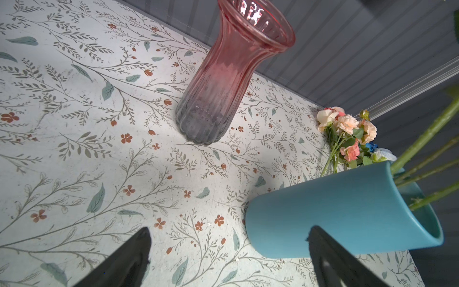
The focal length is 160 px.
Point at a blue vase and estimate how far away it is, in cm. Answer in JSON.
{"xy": [348, 211], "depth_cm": 15.3}
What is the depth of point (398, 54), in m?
0.521
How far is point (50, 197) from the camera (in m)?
0.188
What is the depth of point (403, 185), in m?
0.165
